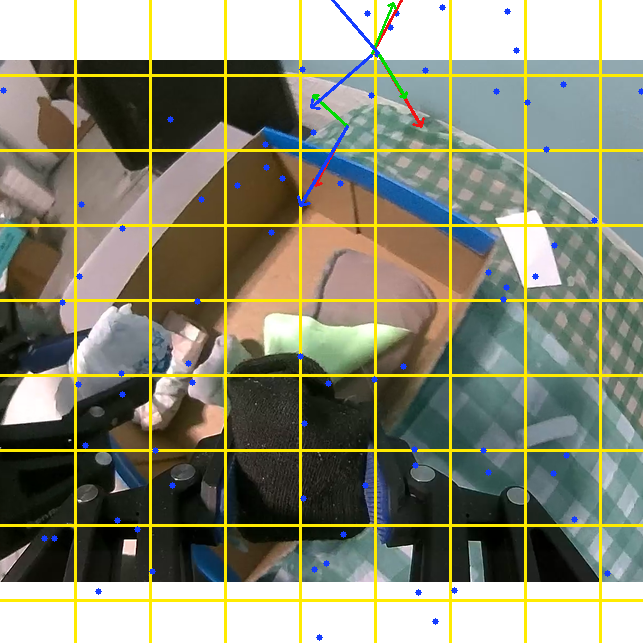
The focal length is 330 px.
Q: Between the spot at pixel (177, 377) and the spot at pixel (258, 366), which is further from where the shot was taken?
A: The more distant is the spot at pixel (177, 377).
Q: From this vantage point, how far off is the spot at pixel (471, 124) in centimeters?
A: Roughly 64.2 cm.
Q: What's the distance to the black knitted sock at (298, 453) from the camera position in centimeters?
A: Roughly 8.7 cm.
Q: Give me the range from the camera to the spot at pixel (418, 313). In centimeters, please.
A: Estimated at 27.6 cm.
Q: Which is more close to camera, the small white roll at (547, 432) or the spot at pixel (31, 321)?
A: The small white roll at (547, 432) is nearer the lens.
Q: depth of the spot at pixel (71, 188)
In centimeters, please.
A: I'd estimate 159.3 cm.
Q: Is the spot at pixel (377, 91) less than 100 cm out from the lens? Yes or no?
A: Yes
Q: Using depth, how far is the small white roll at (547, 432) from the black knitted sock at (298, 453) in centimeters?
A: Best guess: 27.4 cm.
